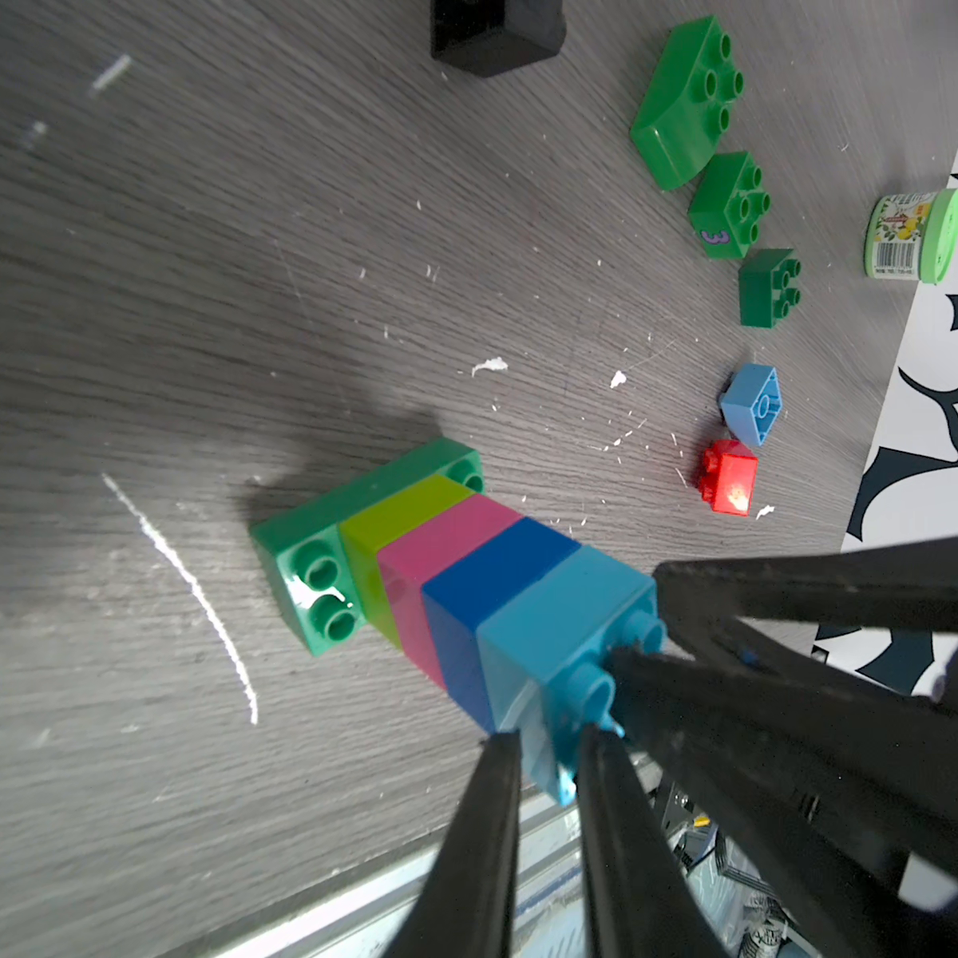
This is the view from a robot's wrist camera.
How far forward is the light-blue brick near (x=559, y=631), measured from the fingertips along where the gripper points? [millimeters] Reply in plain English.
The along-axis distance from the fingertips to the light-blue brick near (x=559, y=631) works out to 12 millimeters.
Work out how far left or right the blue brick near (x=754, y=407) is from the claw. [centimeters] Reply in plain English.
Seen from the wrist camera, the blue brick near (x=754, y=407) is offset from the fingertips by 12.0 centimeters to the right.
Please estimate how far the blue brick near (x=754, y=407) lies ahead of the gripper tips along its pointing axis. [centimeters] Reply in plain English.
Looking down the gripper's axis, the fingertips are behind the blue brick near (x=754, y=407) by 22.3 centimeters.
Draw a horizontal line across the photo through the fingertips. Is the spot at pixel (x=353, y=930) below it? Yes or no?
Yes.
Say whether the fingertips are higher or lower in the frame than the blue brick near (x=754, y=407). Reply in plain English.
The fingertips are lower in the frame.
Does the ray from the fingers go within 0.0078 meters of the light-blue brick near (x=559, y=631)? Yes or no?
no
